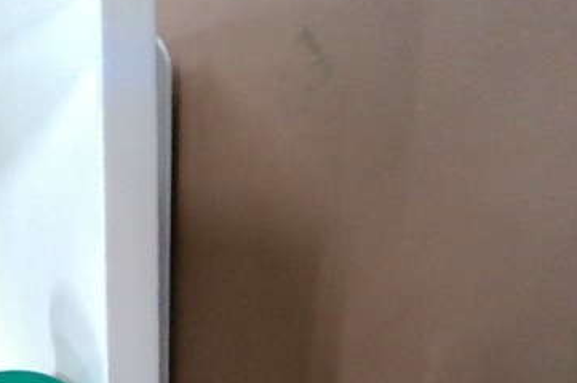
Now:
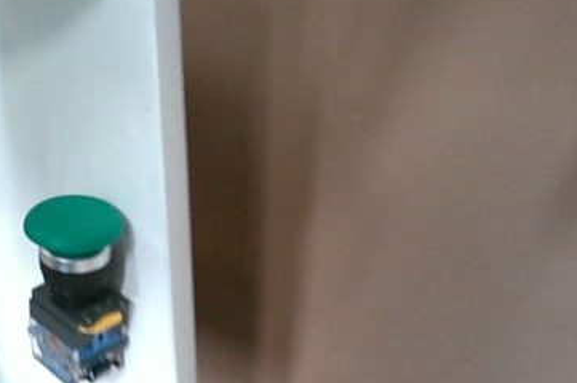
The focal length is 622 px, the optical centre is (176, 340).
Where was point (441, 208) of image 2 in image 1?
out of view
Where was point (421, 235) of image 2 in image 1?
out of view
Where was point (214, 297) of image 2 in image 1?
out of view
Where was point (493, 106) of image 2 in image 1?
out of view
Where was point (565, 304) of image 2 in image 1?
out of view
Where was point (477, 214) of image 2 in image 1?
out of view
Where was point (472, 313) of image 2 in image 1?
out of view
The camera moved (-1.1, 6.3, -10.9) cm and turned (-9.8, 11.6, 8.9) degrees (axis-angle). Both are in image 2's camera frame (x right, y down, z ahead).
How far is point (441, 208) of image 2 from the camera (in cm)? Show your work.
In image 1: out of view, so can't triangulate
Depth ≈ 24.0 cm
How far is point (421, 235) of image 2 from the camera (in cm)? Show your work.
In image 1: out of view, so can't triangulate
Depth ≈ 25.0 cm
